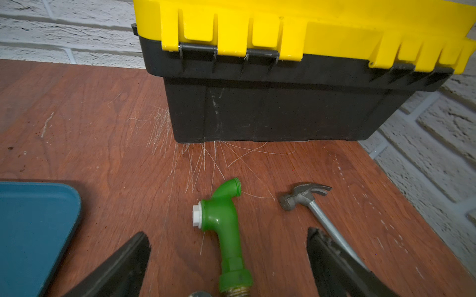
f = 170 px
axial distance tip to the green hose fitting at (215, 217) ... 4.4 centimetres
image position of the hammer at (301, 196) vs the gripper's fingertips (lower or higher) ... higher
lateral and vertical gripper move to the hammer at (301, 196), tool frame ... right by 7.8 centimetres, down by 4.1 centimetres
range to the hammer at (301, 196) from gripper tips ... 11.9 centimetres
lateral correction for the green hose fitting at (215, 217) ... left
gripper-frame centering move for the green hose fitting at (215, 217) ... left by 1.4 centimetres, down by 3.1 centimetres
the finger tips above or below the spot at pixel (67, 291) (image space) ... above
